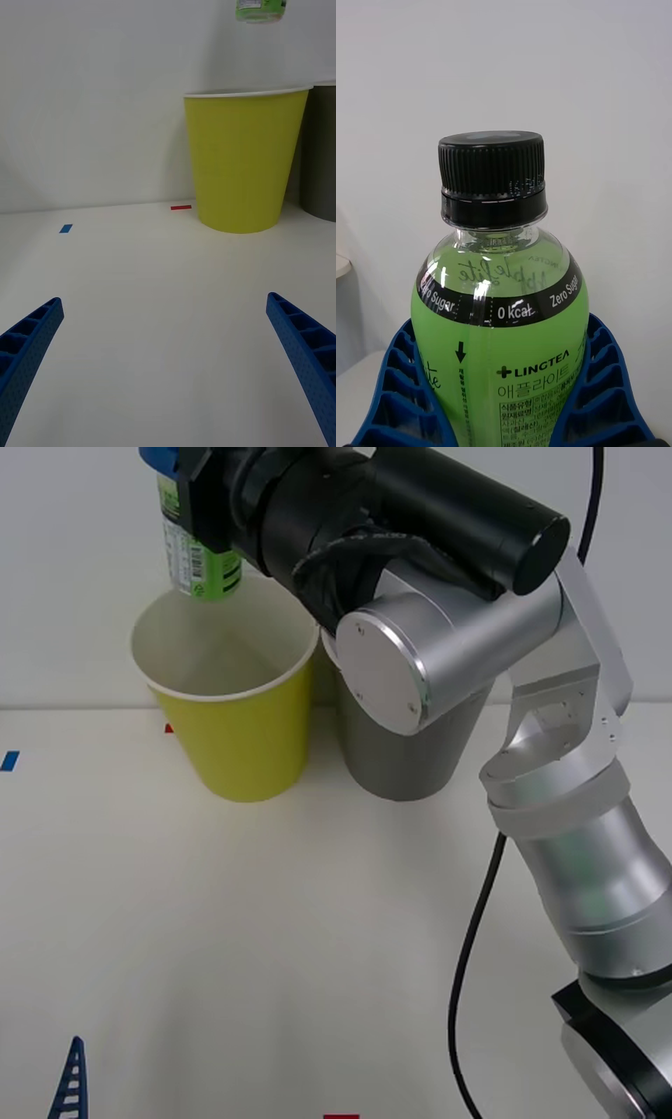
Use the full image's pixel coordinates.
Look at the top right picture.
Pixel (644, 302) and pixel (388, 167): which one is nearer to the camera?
pixel (644, 302)
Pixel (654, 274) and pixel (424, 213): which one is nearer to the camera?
pixel (654, 274)
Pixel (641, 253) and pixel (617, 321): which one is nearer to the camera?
pixel (641, 253)
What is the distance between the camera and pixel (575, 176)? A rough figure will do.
0.25 m
